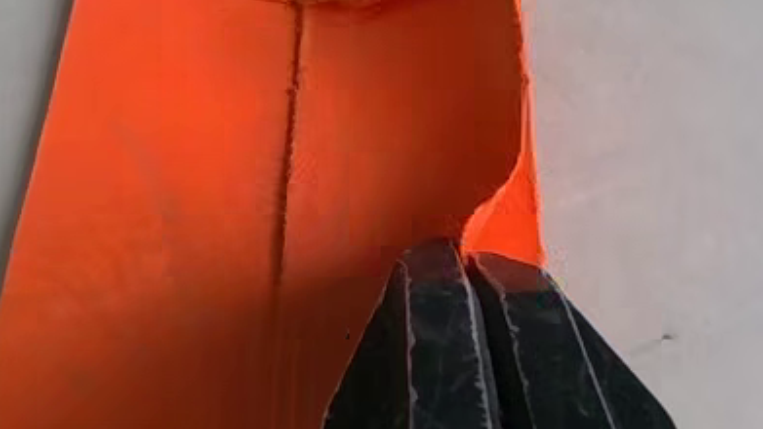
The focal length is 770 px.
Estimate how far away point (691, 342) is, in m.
0.109
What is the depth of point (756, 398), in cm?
10.7
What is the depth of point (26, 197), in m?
0.104
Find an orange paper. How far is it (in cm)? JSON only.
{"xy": [291, 90], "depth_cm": 12.0}
